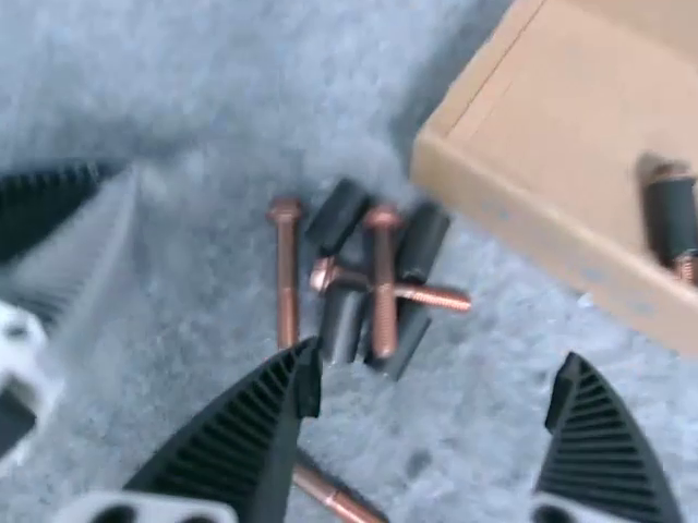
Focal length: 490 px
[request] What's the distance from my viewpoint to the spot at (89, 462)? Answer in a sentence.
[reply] The spot at (89, 462) is at a depth of 0.217 m.
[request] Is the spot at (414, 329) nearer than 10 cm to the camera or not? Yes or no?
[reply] No
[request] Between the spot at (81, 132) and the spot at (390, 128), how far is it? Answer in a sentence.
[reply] A straight line from the spot at (390, 128) to the spot at (81, 132) would be 0.164 m long.
